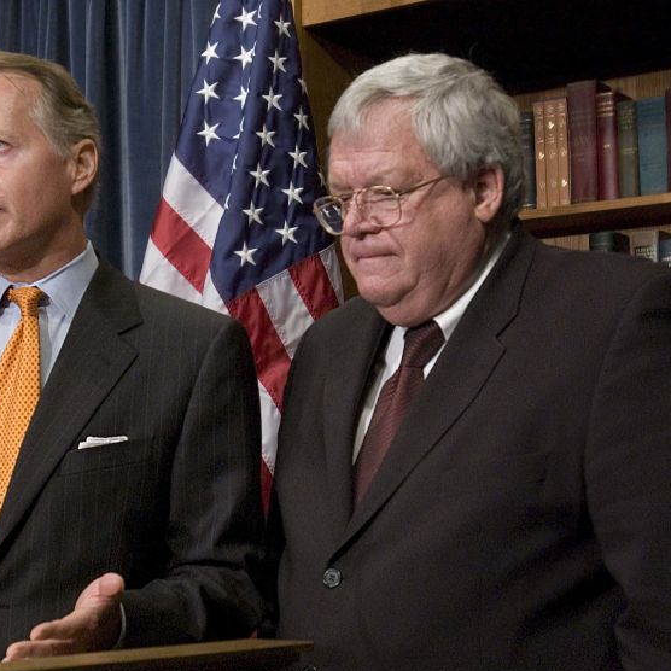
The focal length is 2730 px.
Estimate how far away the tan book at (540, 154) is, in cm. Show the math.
Edges: (538, 101), (542, 208)
Actual span ≈ 14.8 cm
Span in pixels = √((542 - 538)² + (208 - 101)²) = 107 px
Depth = focal length × actual span / span in pixels = 2730 × 14.8 / 107 = 377.6 cm
